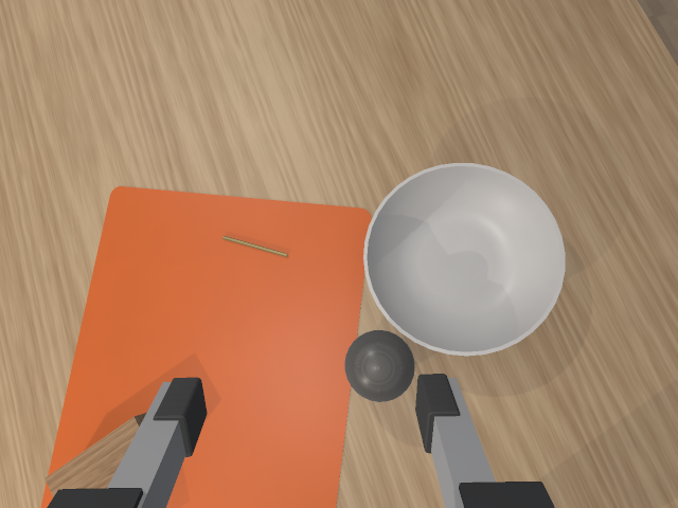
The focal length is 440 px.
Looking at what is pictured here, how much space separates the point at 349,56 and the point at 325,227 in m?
0.177

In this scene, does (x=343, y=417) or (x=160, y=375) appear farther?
(x=160, y=375)

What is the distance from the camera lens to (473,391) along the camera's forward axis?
375mm

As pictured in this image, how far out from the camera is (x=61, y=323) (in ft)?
1.430

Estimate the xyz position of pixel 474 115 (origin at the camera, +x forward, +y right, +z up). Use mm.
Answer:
(418, 127, 130)

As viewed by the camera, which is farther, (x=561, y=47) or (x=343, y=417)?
(x=561, y=47)

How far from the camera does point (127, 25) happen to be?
1.602 feet

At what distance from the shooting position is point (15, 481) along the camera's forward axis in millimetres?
414

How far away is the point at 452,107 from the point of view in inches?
16.61

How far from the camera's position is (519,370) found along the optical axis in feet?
1.224

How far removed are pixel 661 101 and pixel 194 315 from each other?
469mm

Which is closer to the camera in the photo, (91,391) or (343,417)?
(343,417)

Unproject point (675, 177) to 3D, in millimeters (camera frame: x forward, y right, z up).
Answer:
(384, 292, 67)

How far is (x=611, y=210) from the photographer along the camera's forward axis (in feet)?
1.267

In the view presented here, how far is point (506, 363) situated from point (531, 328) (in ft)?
0.161

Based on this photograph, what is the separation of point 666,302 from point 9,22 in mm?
736

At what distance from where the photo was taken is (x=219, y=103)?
456mm
